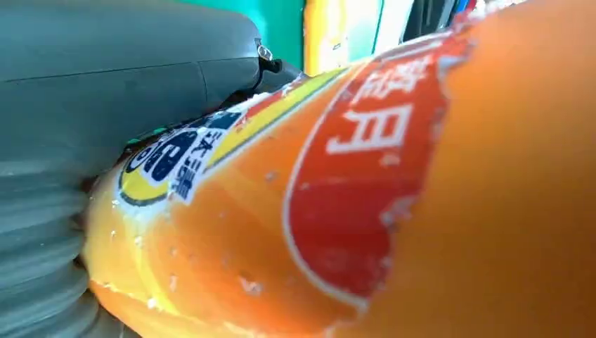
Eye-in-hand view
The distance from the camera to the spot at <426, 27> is 101 cm.
